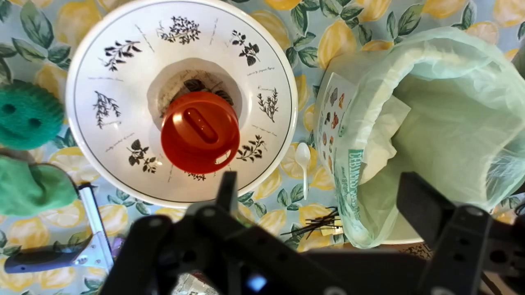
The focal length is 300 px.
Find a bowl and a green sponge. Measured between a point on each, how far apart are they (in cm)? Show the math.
Bowl: pixel (199, 135), depth ≈ 51.0 cm
Green sponge: pixel (28, 114), depth ≈ 43.4 cm
Offset in the image plane ≈ 23.1 cm
Depth offset = 51.0 - 43.4 = 7.6 cm
Distance = sqrt(offset in the image plane^2 + depth offset^2) = sqrt(23.1^2 + 7.6^2) = 24.3 cm
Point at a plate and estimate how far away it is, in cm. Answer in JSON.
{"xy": [263, 49], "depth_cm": 44.4}
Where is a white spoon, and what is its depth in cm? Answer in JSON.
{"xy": [303, 159], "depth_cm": 59.0}
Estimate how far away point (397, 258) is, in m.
0.094
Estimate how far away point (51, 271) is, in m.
0.602
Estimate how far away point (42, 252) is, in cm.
57.6
